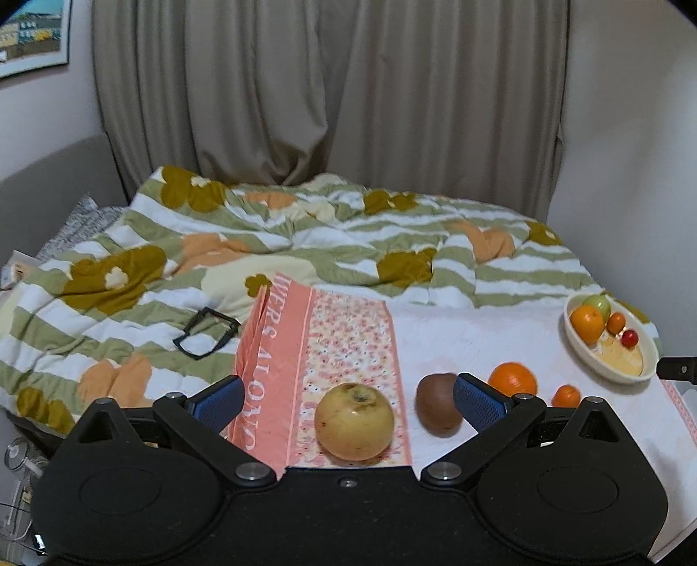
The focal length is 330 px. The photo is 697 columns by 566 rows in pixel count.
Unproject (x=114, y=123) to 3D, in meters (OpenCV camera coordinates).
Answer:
(-1.084, -0.832, 1.040)

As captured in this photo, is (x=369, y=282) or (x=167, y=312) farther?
(x=369, y=282)

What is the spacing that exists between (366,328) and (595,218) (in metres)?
1.202

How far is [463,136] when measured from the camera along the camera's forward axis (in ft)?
4.222

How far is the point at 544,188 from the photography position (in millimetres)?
1293

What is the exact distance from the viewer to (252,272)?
0.769m

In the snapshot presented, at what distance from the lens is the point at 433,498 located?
0.054 meters

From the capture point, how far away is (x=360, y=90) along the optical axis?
1.146 metres

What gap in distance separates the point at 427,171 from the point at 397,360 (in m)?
1.272

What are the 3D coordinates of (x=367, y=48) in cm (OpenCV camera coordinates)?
(7.8, -103.8, 102.4)

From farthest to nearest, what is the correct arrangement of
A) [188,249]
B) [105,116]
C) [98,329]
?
[105,116] > [188,249] > [98,329]

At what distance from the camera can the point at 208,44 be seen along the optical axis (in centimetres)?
90.7

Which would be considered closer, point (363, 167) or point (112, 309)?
point (112, 309)

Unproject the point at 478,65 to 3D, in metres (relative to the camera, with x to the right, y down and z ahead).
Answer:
(0.562, -1.032, 1.050)

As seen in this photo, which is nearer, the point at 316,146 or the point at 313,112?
the point at 313,112

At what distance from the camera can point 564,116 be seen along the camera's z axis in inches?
42.08

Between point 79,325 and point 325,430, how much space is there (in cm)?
72.2

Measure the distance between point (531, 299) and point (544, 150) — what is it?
941mm

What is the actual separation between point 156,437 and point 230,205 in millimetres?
999

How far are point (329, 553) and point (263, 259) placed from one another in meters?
0.818

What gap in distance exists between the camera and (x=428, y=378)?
1.049ft

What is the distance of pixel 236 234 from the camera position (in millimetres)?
908

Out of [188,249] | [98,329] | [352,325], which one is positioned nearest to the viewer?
[352,325]
